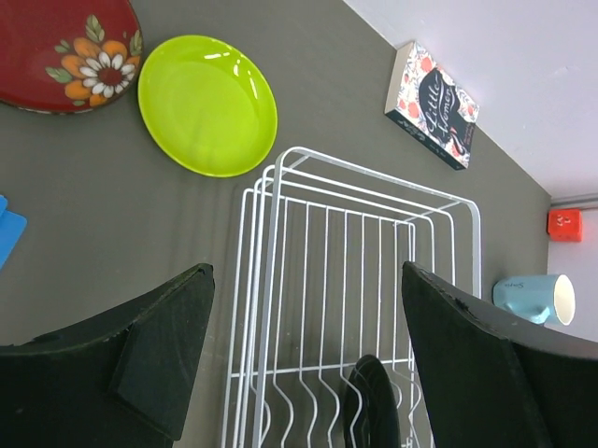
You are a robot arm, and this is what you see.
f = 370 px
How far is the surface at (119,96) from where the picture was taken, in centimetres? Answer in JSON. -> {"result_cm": 33}
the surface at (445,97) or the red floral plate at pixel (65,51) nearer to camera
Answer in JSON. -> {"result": "red floral plate at pixel (65,51)"}
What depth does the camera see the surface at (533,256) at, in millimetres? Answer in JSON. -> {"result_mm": 801}
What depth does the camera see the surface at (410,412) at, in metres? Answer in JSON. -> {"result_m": 0.52}
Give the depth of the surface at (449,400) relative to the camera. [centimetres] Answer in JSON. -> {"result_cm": 10}
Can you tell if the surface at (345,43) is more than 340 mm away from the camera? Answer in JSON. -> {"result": true}
